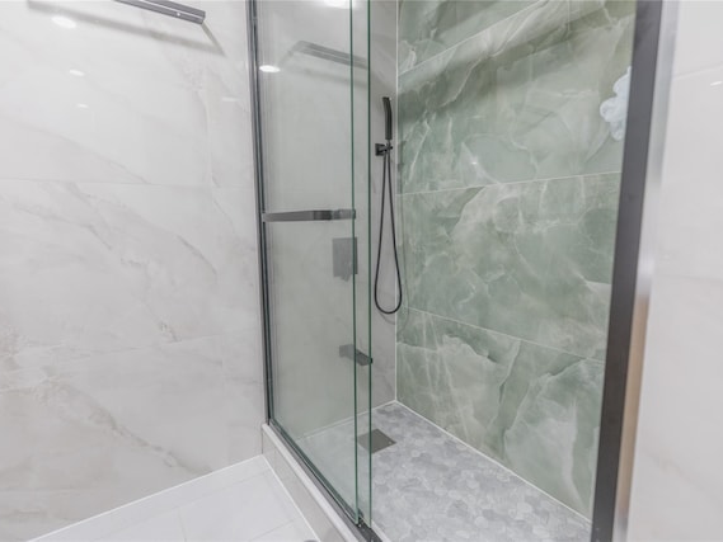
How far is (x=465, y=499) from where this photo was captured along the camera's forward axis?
134cm

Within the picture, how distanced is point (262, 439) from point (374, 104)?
5.40ft

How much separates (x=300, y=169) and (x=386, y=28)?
105 centimetres

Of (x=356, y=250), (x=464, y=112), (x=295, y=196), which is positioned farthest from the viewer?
(x=464, y=112)

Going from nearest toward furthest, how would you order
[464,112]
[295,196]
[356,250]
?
[356,250]
[295,196]
[464,112]

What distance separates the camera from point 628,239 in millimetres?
440

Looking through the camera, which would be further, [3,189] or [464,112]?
[464,112]

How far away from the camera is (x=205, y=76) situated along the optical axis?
1.34 metres

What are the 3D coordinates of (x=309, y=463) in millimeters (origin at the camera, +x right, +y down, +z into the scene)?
(-193, 710, 1339)

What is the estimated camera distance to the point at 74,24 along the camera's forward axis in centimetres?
111

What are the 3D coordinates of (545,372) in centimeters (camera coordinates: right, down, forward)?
(67, 37, 134)

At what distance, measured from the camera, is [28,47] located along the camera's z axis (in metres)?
1.05

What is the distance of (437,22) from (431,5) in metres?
0.09

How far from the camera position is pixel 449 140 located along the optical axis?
160cm

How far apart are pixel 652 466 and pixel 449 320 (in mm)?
1241

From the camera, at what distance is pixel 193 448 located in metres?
1.45

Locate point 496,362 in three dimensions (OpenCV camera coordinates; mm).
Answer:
(549, 373, 1503)

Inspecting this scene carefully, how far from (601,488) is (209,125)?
1508 mm

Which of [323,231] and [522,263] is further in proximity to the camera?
[522,263]

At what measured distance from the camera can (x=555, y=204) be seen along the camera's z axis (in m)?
1.26

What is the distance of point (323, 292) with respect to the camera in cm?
120

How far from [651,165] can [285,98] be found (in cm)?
118

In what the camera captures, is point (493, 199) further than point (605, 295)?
Yes
